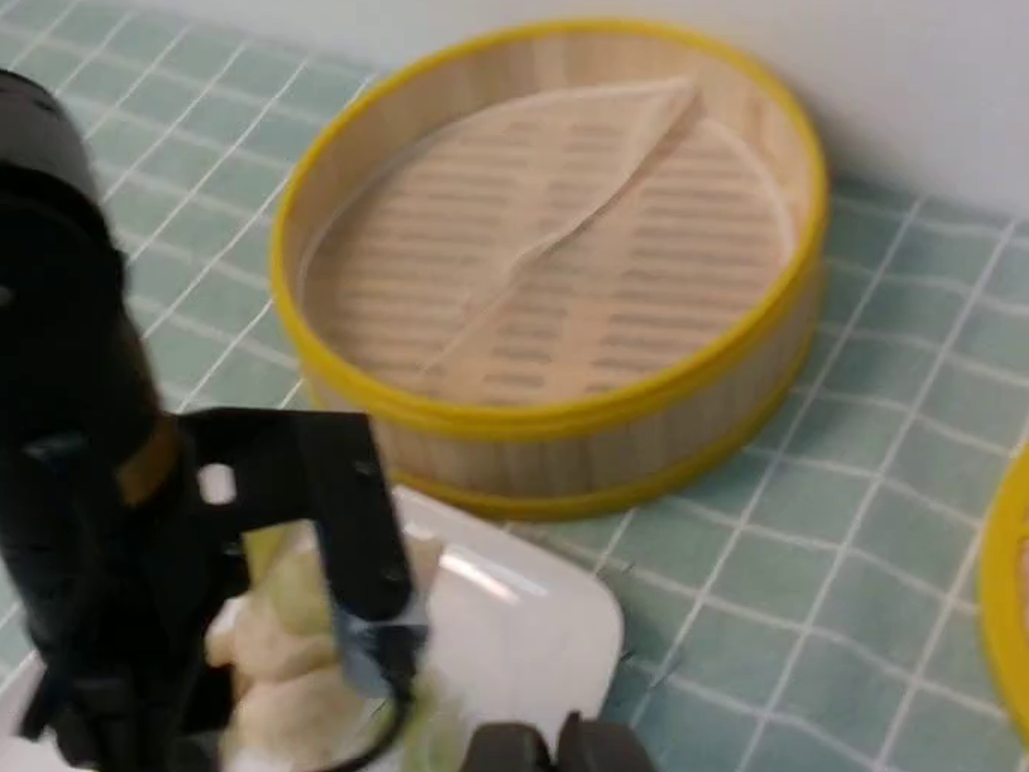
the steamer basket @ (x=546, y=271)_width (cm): 25.2
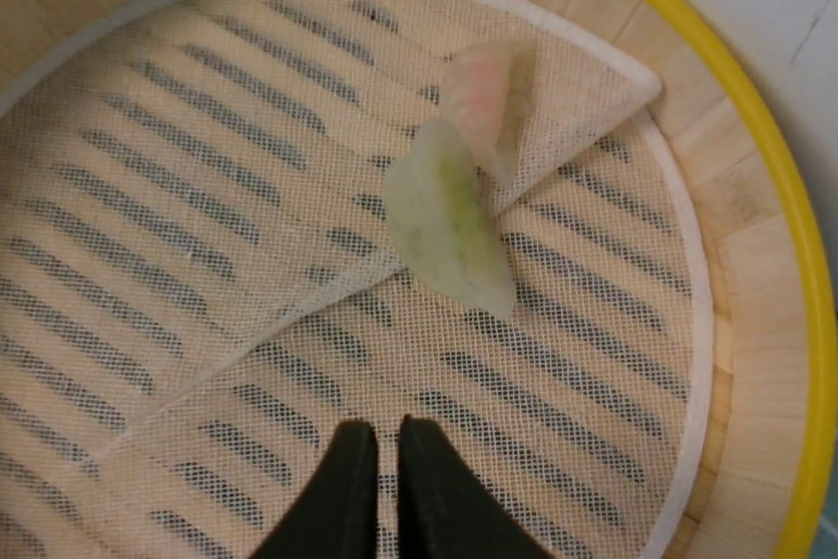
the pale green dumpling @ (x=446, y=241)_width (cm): 3.1
